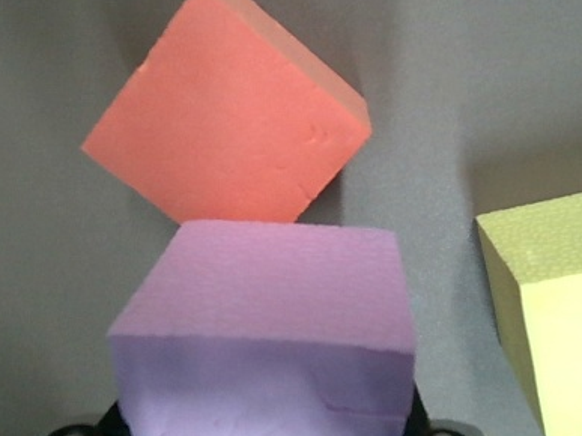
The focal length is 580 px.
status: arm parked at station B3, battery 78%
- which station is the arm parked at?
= station B3
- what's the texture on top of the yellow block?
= small bumps or dimples
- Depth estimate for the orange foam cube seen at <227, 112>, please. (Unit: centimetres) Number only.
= 16.1
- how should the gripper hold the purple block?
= Grip it gently on opposite sides so it doesn't get dented.
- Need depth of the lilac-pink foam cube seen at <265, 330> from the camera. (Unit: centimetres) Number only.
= 11.4
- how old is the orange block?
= can't tell from the photo
